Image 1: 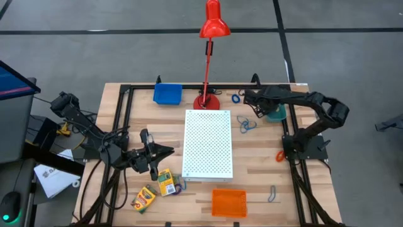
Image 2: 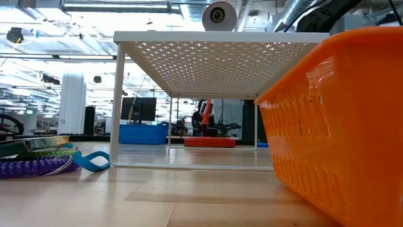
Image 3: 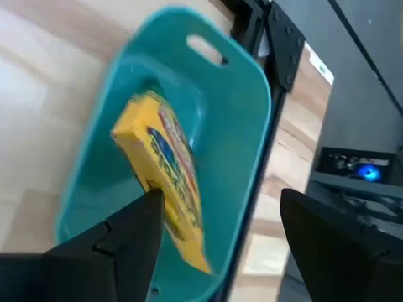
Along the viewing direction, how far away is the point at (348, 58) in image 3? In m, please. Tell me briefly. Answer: About 2.12 m.
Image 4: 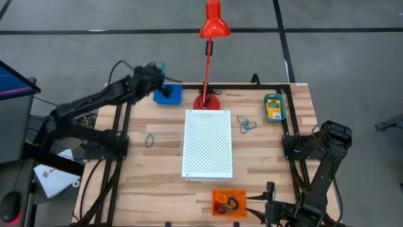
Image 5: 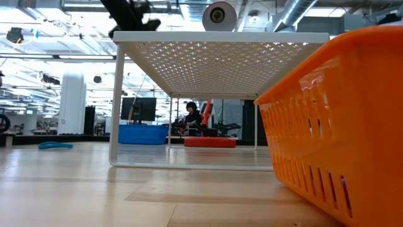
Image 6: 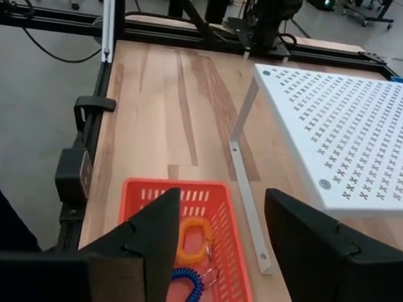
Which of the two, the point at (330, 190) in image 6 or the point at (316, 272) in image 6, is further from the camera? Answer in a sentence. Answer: The point at (330, 190) in image 6 is further.
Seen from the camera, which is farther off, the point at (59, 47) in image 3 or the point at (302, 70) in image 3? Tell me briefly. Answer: the point at (302, 70) in image 3
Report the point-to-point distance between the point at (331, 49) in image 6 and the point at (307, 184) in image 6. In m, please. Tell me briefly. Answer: roughly 0.72 m
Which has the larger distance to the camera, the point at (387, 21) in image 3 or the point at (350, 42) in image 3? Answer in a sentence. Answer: The point at (387, 21) in image 3 lies farther out.
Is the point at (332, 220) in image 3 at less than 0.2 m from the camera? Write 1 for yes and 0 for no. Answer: 1
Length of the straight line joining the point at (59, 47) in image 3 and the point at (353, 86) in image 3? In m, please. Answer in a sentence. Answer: The distance is about 2.51 m.
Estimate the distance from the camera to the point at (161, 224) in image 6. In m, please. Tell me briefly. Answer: Roughly 0.07 m from the viewpoint.
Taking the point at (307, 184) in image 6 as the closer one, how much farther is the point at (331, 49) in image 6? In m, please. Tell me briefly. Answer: 0.57 m.
